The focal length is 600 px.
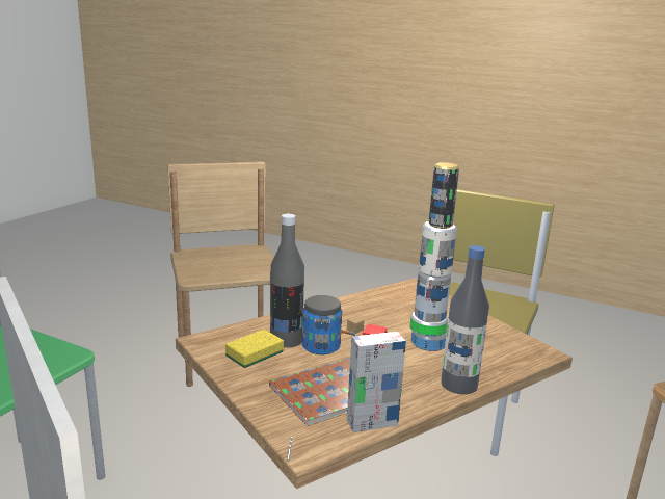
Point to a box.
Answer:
[375, 381]

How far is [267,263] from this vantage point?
260.8 centimetres

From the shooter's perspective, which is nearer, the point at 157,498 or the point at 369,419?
the point at 369,419

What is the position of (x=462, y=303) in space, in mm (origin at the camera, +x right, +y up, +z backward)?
(252, -103, -1167)

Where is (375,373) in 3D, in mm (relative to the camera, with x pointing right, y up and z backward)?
(76, -218, -1061)

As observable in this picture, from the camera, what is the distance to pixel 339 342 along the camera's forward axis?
53.52 inches

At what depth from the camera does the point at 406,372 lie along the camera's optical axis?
4.240 ft

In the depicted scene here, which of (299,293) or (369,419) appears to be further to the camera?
(299,293)

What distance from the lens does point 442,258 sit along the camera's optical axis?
1.31m

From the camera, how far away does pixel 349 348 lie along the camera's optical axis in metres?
1.38

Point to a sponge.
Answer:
(254, 348)

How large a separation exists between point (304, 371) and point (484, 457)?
3.936ft

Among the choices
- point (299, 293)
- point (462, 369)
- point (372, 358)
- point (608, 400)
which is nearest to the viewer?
point (372, 358)

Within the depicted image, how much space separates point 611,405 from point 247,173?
183.5 centimetres

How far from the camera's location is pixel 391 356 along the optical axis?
1.06 metres

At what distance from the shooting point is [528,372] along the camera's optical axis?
4.309 ft

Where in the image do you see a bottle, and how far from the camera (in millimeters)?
(467,329), 1173 millimeters

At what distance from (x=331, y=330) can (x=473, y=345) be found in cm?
31.1

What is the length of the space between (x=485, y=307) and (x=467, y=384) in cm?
16.8

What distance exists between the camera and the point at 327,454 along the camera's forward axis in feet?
3.39

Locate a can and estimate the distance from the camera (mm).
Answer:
(444, 194), 1270 mm
